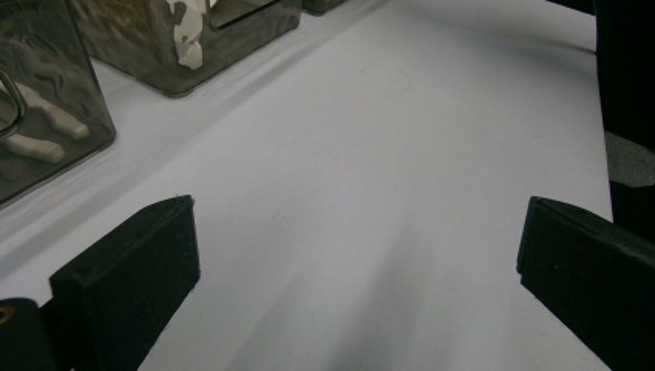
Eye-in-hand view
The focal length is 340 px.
Estimate the camera's range to the surface at (73, 146).
A: 83 millimetres B: 159 millimetres
B

Of the two, the surface at (335, 51) and the surface at (513, 258), which is closest to the camera?
A: the surface at (335, 51) B: the surface at (513, 258)
B

Estimate how far from the lens the surface at (478, 302) is.
A: 151 millimetres B: 223 millimetres
A

Does the gap between the lens and the surface at (218, 84) exceed 100 millimetres?
A: Yes B: No
A

Can you tell how far the surface at (505, 180) is from the camera?
A: 208 millimetres B: 113 millimetres C: 382 millimetres
A

Any idea how far the surface at (478, 302) is from the surface at (505, 180)?
A: 53 millimetres B: 154 millimetres C: 91 millimetres
C

